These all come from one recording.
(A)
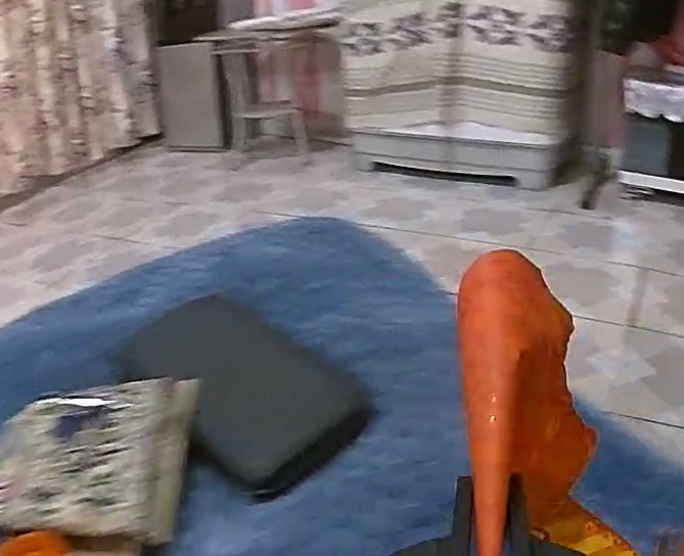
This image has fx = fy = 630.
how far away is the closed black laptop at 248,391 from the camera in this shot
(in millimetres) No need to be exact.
Approx. 318 mm.
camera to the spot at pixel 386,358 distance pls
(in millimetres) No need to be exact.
Approx. 346 mm.
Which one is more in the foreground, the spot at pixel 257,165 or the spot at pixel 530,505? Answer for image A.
The spot at pixel 530,505.
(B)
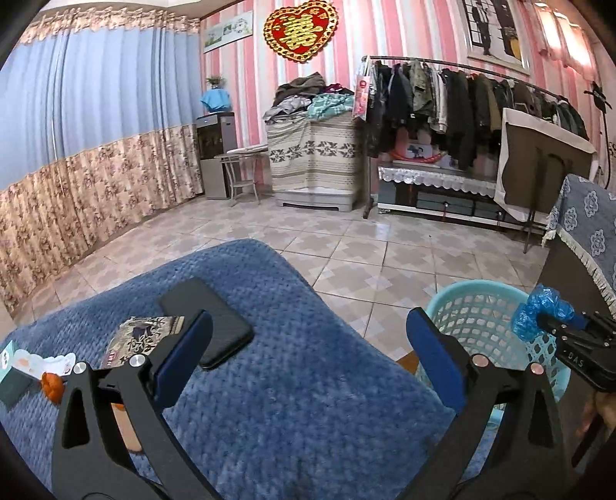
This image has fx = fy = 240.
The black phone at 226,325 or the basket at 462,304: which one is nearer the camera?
The black phone.
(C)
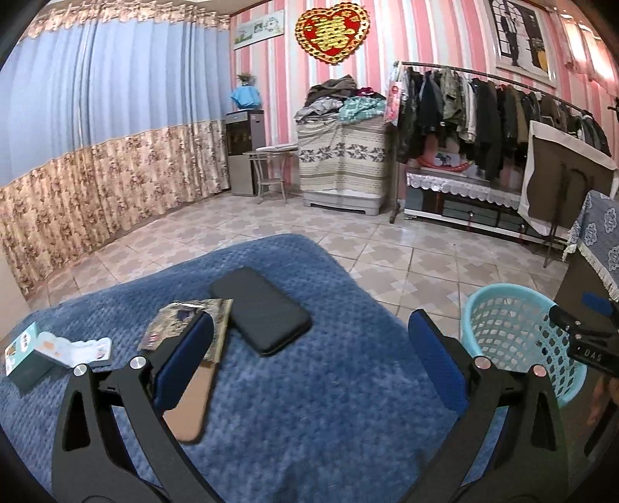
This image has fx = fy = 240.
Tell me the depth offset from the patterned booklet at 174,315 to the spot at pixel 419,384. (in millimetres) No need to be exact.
Approx. -79 mm.
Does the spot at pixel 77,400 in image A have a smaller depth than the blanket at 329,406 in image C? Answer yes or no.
No.
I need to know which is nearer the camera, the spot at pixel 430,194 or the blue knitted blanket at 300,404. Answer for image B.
The blue knitted blanket at 300,404.
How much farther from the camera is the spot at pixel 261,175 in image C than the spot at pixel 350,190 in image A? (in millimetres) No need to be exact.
470 mm.
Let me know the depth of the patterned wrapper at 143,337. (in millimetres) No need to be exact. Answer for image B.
Approx. 229 mm.
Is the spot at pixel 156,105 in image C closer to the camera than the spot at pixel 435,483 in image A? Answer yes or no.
No.
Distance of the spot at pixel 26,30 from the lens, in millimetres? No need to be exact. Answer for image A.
Approx. 2281 mm.
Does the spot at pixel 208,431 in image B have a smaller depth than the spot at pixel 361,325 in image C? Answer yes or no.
Yes.
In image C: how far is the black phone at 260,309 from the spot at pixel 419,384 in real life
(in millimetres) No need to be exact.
Approx. 209 mm.
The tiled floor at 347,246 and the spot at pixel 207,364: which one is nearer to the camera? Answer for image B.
The spot at pixel 207,364.
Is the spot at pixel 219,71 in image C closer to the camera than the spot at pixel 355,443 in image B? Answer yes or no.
No.
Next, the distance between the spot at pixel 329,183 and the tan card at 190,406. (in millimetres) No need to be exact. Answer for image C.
Approx. 2019 mm.
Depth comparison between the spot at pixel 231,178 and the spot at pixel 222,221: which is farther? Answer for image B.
The spot at pixel 231,178.
